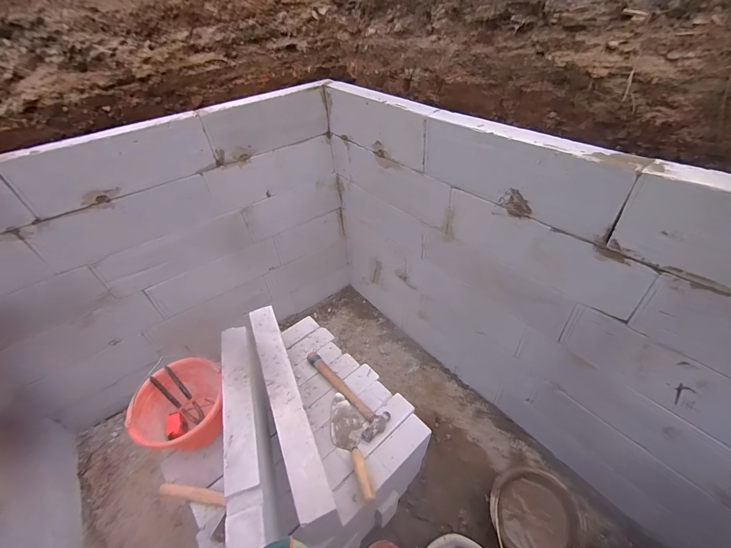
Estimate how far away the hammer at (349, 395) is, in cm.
101.5
